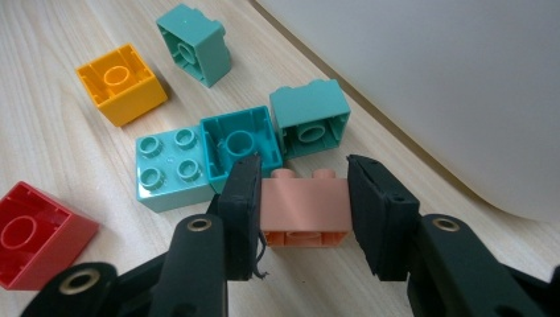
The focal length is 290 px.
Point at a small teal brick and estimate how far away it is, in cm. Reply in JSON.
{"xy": [173, 186], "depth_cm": 12.2}
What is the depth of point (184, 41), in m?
0.146
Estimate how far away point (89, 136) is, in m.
0.157
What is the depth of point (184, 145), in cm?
12.7
